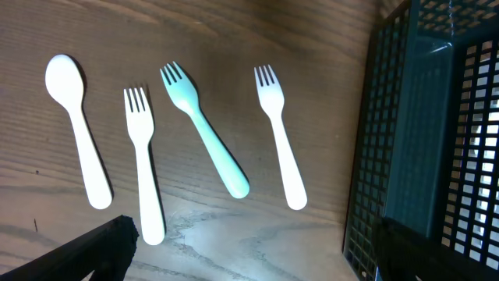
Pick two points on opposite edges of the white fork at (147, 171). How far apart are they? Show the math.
Real span ~ 16.5 cm
Endpoints: (135, 86), (157, 243)
Span in pixels = sqrt((157 - 135)**2 + (243 - 86)**2) = 159 px
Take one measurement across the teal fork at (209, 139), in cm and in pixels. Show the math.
Real span ~ 16.1 cm
Endpoints: (167, 63), (242, 198)
Span in pixels = sqrt((242 - 167)**2 + (198 - 63)**2) = 154 px
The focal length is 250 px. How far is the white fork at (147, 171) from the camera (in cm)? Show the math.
Distance from the camera = focal length * real span / span in pixels = 250 * 16.5 / 159 = 25.9 cm
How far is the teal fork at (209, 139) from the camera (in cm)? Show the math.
Distance from the camera = focal length * real span / span in pixels = 250 * 16.1 / 154 = 26.1 cm
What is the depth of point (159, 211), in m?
0.264
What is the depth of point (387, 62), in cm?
23.7
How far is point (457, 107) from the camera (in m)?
0.275
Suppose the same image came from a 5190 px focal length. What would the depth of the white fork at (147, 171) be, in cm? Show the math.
Distance from the camera = focal length * real span / span in pixels = 5190 * 16.5 / 159 = 538.6 cm
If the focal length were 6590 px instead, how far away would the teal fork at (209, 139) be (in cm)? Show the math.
Distance from the camera = focal length * real span / span in pixels = 6590 * 16.1 / 154 = 689.0 cm
